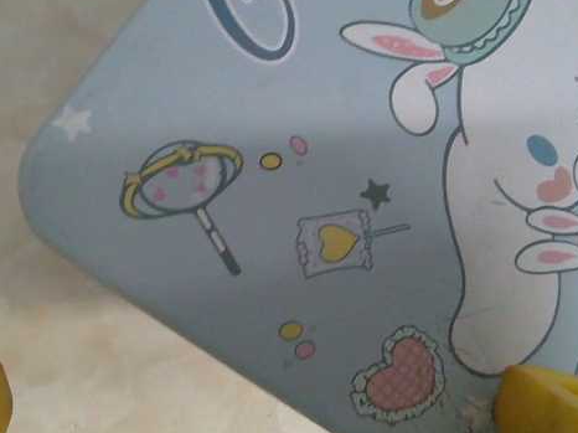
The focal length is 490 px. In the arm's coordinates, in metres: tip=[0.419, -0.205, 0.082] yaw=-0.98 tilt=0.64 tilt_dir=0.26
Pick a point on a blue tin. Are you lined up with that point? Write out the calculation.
Blue tin: at (269, 156)
Going straight down, the gripper lands at: (252, 388)
Offset right in the picture ≈ 0.000 m
Offset up in the picture ≈ 0.042 m
Picture right, in the arm's axes = (cos(yaw), sin(yaw)) = (cos(-0.98), sin(-0.98)) = (0.557, -0.830)
Picture up, in the arm's axes = (-sin(yaw), cos(yaw)) = (0.830, 0.557)
Move = offset right · picture right + offset up · picture up = 0.000 · (0.557, -0.830) + 0.042 · (0.830, 0.557) = (0.035, 0.023) m
Target = tip + move = (0.419, -0.205) + (0.035, 0.023) = (0.454, -0.182) m
Distance to move = √(0.035² + 0.023²) = 0.042 m
Lined up (within 0.02 m)? 0.042 ≥ 0.02, so no
